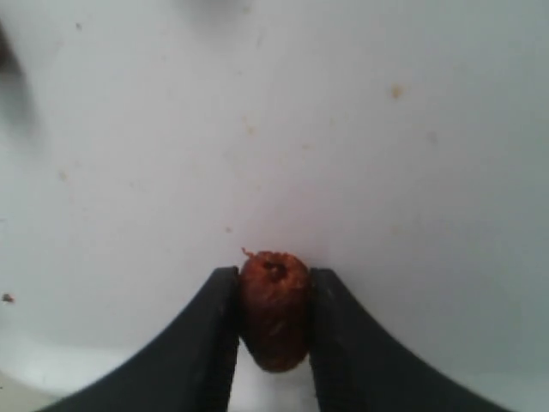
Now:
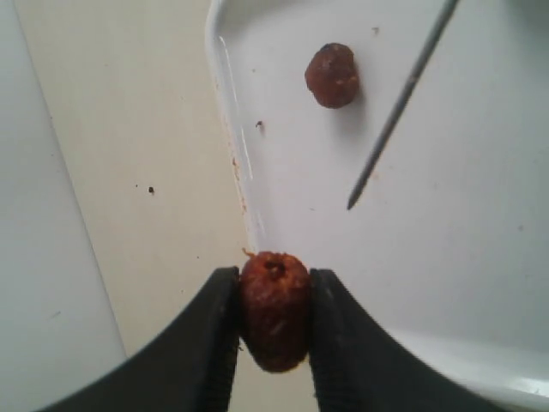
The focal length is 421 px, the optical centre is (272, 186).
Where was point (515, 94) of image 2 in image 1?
[192, 66]
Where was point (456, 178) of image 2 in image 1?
[152, 175]
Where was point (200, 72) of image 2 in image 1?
out of view
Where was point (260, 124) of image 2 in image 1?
out of view
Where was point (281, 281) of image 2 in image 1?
moved
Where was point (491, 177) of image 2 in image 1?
[186, 172]
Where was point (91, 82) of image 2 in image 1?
out of view
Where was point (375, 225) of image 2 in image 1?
[77, 236]
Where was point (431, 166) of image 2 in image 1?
[122, 160]
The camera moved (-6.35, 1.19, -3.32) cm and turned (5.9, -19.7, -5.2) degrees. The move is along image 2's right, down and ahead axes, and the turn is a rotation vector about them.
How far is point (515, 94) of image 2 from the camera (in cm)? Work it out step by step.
Match in image 1: (192, 66)
Lens distortion: small
Corrected for the turn = (192, 66) rotated by (-5.9, 19.7, 5.2) degrees = (347, 112)
Parallax in x = 347 - 515 = -168 px
Pixels from centre = 347 - 272 = 75 px
Depth = (focal length * move right - pixels from centre * move ahead) / parallax = (421 * (-6.35) - 75 * (-3.32)) / (-168) = (-2673.35 - (-249)) / (-168) = -2424.35 / (-168) = 14.4 cm
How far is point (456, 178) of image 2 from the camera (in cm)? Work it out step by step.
Match in image 1: (152, 175)
Lens distortion: small
Corrected for the turn = (152, 175) rotated by (-5.9, 19.7, 5.2) degrees = (299, 214)
Parallax in x = 299 - 456 = -157 px
Pixels from centre = 299 - 272 = 27 px
Depth = (focal length * move right - pixels from centre * move ahead) / parallax = (421 * (-6.35) - 27 * (-3.32)) / (-157) = (-2673.35 - (-89.64)) / (-157) = -2583.71 / (-157) = 16.5 cm
